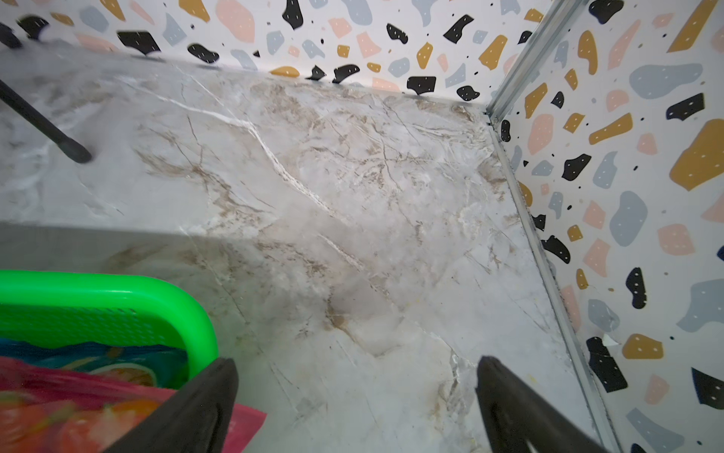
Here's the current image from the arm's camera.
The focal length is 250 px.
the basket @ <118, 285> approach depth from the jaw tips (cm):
7.1
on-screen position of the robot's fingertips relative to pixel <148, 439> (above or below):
above
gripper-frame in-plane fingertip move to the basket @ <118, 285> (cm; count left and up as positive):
[16.1, -2.2]
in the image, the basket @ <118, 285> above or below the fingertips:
above
